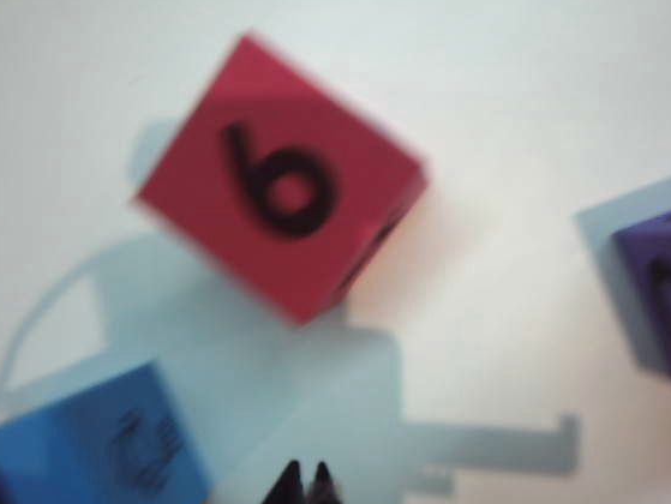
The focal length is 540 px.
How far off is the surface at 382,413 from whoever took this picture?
0.176m

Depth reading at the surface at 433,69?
0.164m

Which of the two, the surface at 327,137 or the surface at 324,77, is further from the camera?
the surface at 324,77

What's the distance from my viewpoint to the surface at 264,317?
0.181m

